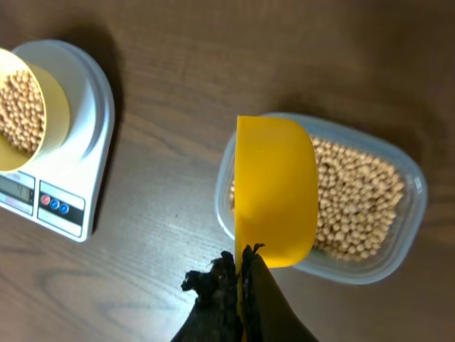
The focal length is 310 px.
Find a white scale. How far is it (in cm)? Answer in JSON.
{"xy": [49, 191], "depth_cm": 36.9}
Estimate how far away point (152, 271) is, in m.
0.38
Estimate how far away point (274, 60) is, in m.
0.31
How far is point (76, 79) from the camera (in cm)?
31.9
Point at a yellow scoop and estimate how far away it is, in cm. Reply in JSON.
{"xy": [275, 166], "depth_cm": 11.9}
